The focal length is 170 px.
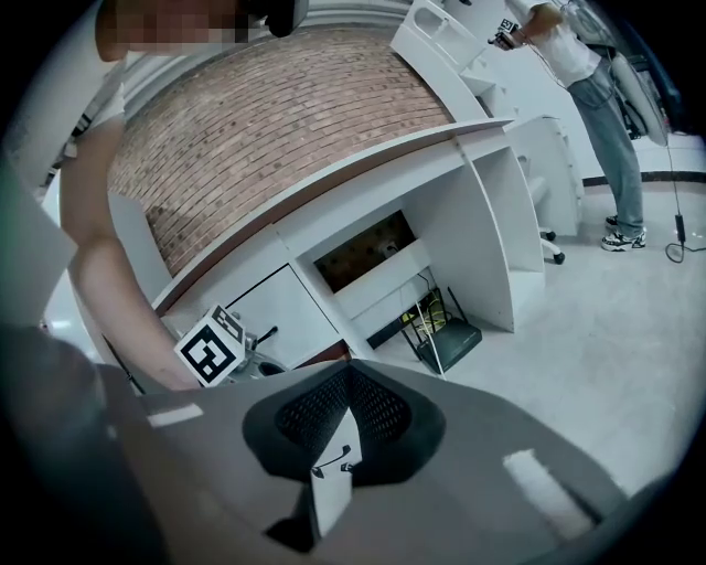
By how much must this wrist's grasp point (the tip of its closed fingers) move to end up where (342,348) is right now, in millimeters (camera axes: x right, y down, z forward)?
(-26, 155, 399)

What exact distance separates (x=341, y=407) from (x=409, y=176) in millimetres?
410

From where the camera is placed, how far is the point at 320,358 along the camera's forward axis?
485 millimetres

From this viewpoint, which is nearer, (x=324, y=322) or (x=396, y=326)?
(x=324, y=322)

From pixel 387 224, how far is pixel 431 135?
63.6 centimetres

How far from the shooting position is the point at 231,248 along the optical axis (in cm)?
25.4

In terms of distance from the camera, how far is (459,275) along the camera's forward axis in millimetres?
648

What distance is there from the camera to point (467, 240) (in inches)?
19.83

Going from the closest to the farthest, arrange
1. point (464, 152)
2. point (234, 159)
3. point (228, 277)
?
1. point (228, 277)
2. point (464, 152)
3. point (234, 159)

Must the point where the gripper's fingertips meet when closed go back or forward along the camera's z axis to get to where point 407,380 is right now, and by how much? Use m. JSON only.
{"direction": "back", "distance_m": 0.031}

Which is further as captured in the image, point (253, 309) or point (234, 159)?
point (234, 159)

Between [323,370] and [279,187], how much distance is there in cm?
89.9

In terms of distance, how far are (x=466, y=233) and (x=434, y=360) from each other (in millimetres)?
495

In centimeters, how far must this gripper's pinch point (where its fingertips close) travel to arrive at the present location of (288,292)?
23.0

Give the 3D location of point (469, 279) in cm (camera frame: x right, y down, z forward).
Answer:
(47.4, -1.1, 60.1)

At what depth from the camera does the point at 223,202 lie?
67.5cm

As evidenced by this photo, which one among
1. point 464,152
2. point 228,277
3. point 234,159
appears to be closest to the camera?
point 228,277

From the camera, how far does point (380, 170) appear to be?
305mm

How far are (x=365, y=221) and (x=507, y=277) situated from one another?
1.937 feet

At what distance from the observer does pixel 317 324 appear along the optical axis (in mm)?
327

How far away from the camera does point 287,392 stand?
0.211 ft

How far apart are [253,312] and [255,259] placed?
102 millimetres

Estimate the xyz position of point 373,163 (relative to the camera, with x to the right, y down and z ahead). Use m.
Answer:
(0.039, -0.226, 0.279)

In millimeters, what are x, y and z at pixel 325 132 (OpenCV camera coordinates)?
(-147, -814, 725)

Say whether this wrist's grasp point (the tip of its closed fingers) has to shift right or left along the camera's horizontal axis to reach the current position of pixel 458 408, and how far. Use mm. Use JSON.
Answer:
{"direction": "right", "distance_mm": 47}

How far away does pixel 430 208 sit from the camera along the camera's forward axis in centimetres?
57.5

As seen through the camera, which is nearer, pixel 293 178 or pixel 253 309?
pixel 253 309
